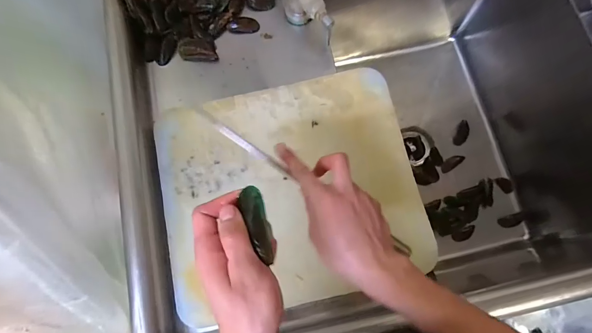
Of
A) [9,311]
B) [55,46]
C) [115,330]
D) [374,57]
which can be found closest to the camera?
[9,311]

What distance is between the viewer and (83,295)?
0.396 metres

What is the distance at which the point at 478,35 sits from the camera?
35.71 inches

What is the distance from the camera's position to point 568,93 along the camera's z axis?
68.4 cm

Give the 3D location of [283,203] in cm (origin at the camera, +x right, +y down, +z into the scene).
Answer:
(-1.9, 5.7, 51.7)

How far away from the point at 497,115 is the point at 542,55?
216mm

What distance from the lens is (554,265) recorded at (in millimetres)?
778

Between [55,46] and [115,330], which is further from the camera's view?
[55,46]

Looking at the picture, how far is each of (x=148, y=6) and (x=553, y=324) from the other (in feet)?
4.394

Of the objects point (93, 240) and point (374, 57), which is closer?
point (93, 240)

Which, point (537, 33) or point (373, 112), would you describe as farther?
point (537, 33)

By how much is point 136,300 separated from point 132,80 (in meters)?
0.342

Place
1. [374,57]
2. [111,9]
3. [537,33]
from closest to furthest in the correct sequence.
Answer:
[111,9]
[537,33]
[374,57]

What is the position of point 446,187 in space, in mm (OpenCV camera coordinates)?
(404, 56, 894)

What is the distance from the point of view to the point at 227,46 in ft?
2.040

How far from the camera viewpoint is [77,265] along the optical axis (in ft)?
1.317

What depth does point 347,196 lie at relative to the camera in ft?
1.196

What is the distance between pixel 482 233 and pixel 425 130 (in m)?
0.305

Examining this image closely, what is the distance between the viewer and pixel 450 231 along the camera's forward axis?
85.4 centimetres

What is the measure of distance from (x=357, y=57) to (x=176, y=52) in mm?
567

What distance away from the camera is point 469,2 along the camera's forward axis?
34.10 inches

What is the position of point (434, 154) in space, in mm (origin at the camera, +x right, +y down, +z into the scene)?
(375, -31, 901)

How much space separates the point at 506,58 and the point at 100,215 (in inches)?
37.81
